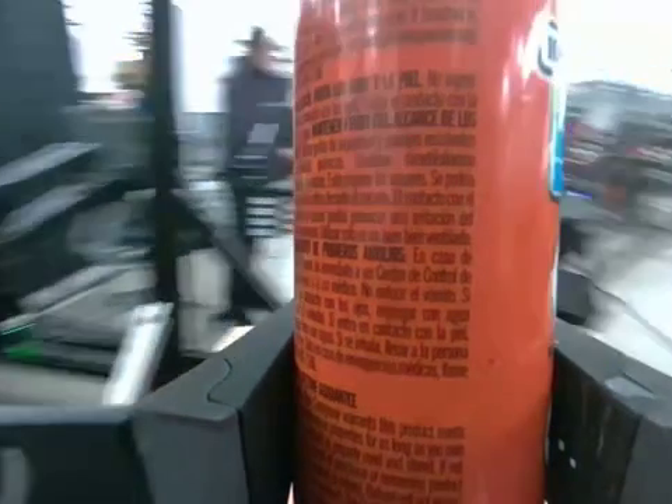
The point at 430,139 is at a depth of 63 millimetres.
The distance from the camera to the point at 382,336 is 66 millimetres.
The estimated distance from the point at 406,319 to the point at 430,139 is 26 millimetres.
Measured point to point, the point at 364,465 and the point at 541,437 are 29 millimetres apart.
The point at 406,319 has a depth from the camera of 65 millimetres.
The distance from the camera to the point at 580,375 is 69 millimetres.
